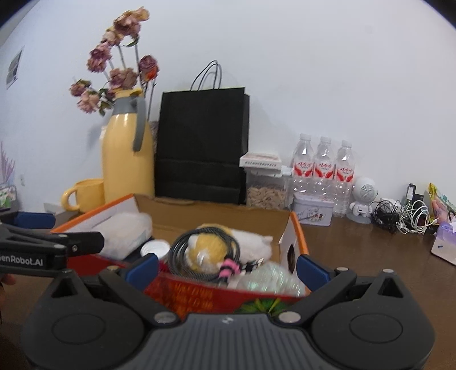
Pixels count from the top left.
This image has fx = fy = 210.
(1) To avoid crossing, the arm entering from the image's right edge should take which object, the white bottle cap seen at <160, 248> or the mug seen at <89, 190>?
[1] the white bottle cap
[2] the mug
Solution: 1
(2) Sweeping a vertical line from the image's left edge toward its right, would it reach the mug seen at <89, 190> before the white bottle cap seen at <160, 248>?
[1] yes
[2] no
Solution: 1
(3) If the photo were mistakenly rotated 180 degrees and then flipped top-to-bottom, which side of centre would the box seen at <312, 210> be on, right or left?
[1] left
[2] right
Solution: 1
